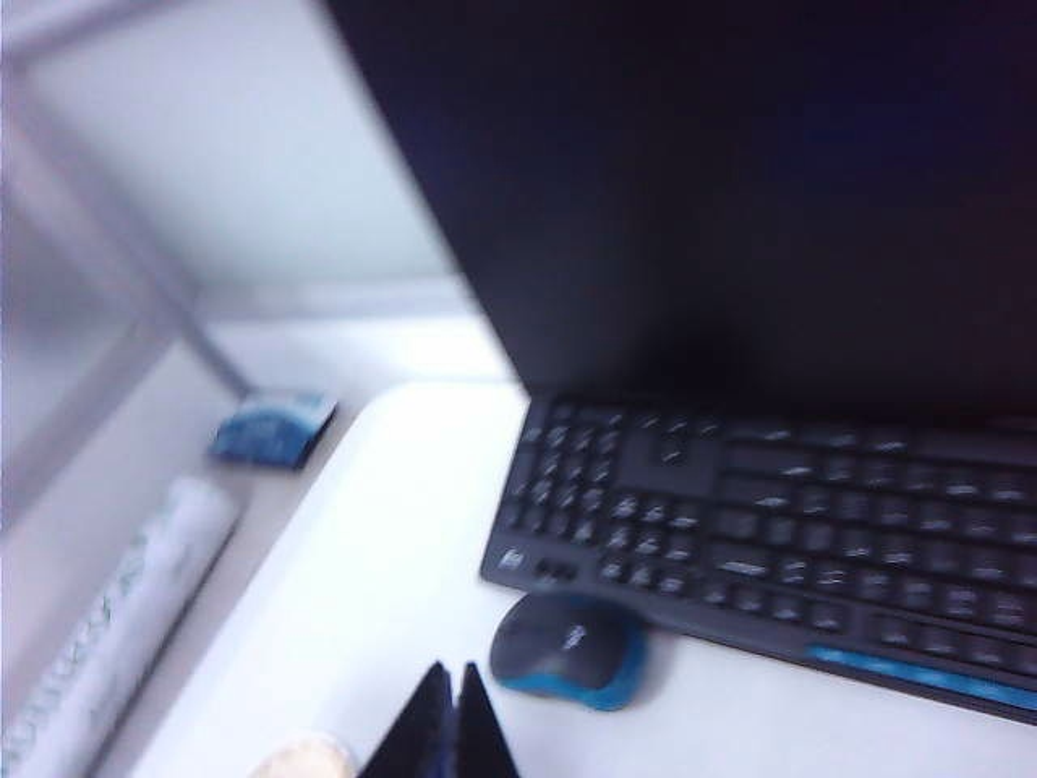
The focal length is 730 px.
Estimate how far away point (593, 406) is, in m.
0.49
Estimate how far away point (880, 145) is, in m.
0.26
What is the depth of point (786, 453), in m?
0.41
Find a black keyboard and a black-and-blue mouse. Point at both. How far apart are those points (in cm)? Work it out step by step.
Black keyboard: pixel (780, 521), depth ≈ 40.1 cm
Black-and-blue mouse: pixel (569, 647), depth ≈ 40.6 cm
Gap in the image plane ≈ 13.4 cm
Depth gap = 40.6 - 40.1 = 0.5 cm
Distance = √(gap in the image plane² + depth gap²) = √(13.4² + 0.5²) = 13.4 cm
